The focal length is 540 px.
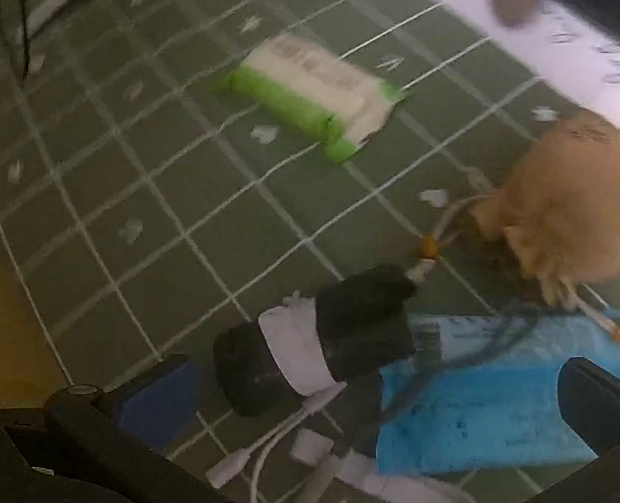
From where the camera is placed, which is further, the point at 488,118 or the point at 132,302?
the point at 488,118

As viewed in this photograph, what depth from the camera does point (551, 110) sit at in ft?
1.056

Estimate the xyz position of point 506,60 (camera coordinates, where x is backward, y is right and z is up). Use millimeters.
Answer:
(-344, 132, 131)

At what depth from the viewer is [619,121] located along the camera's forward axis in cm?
31.4

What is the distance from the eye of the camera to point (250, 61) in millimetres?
329

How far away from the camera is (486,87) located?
0.334 meters

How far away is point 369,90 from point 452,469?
0.212m

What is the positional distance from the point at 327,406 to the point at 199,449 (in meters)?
0.066

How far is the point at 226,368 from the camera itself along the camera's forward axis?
0.786ft

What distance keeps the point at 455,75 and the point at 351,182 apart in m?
0.109

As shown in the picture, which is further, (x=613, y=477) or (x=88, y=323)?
(x=88, y=323)

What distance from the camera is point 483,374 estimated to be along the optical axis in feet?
0.786

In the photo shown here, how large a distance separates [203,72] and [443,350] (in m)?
0.241

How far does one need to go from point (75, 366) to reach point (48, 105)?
0.197m

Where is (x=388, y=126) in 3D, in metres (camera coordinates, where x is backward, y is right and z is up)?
(-0.325, 0.047, 0.075)

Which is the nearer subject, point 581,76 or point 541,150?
point 541,150

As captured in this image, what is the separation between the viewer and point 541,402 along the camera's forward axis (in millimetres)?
231

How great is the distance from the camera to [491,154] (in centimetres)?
31.1

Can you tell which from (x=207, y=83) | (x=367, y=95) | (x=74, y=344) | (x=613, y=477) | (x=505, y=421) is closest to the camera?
(x=613, y=477)

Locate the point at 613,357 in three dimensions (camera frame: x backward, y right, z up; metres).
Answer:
(-0.238, 0.147, -0.054)

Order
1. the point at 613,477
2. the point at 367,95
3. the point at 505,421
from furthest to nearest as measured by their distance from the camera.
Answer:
the point at 367,95 > the point at 505,421 > the point at 613,477

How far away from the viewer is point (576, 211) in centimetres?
26.6

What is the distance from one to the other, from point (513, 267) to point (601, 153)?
0.310ft
